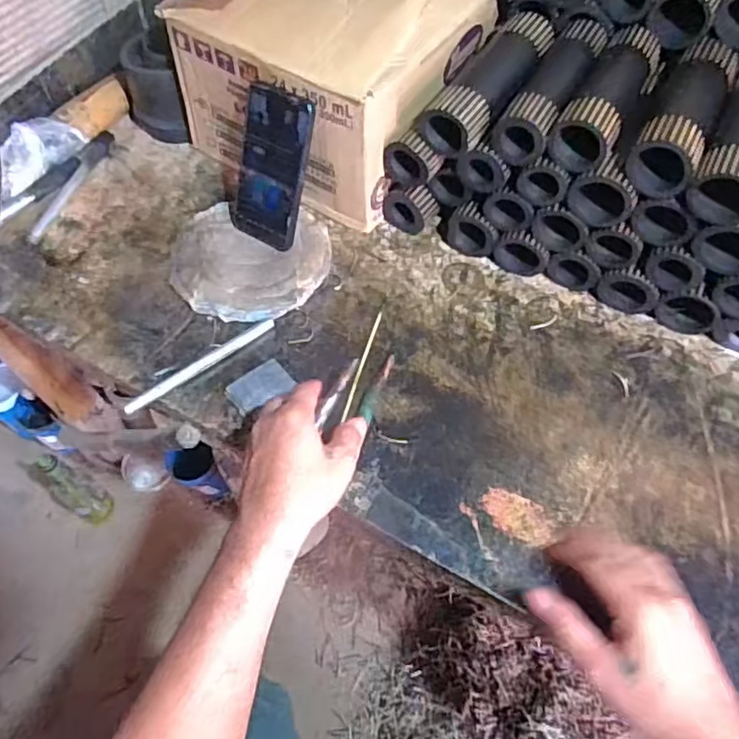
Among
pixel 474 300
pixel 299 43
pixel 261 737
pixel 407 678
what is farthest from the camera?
pixel 407 678

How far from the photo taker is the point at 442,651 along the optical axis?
944 millimetres

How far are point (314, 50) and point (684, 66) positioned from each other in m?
0.346

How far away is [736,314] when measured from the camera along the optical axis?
23.56 inches

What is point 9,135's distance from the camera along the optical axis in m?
0.695

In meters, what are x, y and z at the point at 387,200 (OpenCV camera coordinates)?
(0.020, -0.191, 0.691)

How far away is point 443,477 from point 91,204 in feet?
1.632

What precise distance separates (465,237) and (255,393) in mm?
285

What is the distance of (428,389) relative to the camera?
599 mm

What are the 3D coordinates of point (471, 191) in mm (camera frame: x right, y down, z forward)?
(107, -187, 645)

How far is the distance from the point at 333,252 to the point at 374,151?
0.403 ft

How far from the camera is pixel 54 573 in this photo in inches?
39.96

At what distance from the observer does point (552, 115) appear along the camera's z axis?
53.9cm

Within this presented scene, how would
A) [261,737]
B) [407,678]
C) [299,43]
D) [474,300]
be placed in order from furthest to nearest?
1. [407,678]
2. [474,300]
3. [299,43]
4. [261,737]

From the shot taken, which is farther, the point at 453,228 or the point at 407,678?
the point at 407,678

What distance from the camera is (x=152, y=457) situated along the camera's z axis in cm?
109.9

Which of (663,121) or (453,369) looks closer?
(663,121)

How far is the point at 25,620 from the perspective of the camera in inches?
38.47

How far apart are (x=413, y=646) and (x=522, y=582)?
51.6 centimetres

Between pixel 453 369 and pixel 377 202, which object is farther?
pixel 377 202

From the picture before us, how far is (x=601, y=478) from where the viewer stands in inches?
22.03

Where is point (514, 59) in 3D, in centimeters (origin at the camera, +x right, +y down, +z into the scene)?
(14.1, -30.2, 58.9)

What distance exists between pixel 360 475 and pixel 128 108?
1.822ft
